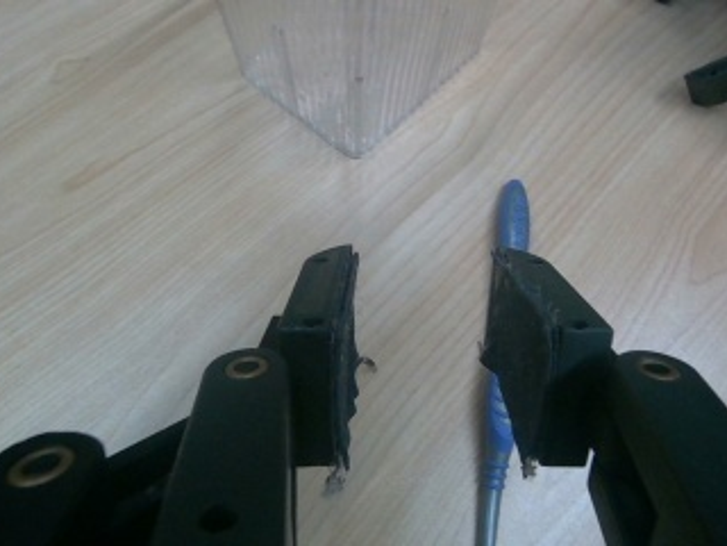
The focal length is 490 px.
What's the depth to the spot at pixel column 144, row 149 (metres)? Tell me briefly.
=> Its depth is about 0.228 m.
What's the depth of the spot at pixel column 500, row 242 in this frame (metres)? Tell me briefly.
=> The depth is 0.207 m.
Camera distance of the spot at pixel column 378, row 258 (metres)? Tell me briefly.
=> It's about 0.208 m away.
